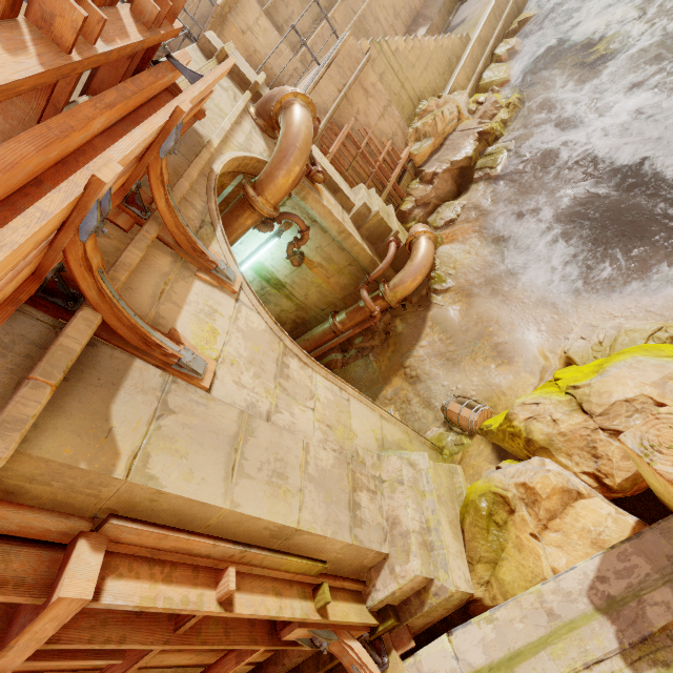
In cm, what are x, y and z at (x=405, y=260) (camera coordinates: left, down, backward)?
(-174, -192, -848)

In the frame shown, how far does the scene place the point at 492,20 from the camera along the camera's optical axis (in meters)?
12.5

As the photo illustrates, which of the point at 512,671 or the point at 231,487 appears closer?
the point at 231,487

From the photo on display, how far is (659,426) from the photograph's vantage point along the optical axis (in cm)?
230

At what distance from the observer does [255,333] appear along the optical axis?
3.33m

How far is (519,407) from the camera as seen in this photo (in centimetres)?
455

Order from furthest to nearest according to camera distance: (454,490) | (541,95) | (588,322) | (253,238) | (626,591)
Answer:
(541,95) → (253,238) → (588,322) → (454,490) → (626,591)

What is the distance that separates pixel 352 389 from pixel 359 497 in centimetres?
140

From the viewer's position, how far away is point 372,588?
2998 mm

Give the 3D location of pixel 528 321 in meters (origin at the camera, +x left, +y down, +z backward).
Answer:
(-3.64, -0.29, -6.39)

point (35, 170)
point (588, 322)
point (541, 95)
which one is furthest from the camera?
point (541, 95)

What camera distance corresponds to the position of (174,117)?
227 cm

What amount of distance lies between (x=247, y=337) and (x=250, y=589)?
6.46ft

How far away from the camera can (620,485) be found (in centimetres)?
324

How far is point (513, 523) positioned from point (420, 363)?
163 inches

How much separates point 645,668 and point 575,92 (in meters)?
12.5

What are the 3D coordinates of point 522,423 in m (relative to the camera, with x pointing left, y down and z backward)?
(-2.40, 1.12, -4.34)

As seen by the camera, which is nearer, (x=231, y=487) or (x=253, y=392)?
(x=231, y=487)

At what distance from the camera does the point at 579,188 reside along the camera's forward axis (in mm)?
7750

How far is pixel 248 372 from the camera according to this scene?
3020mm

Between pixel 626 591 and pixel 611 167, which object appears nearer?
pixel 626 591

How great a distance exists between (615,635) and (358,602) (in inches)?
73.7

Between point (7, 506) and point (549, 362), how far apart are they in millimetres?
6475
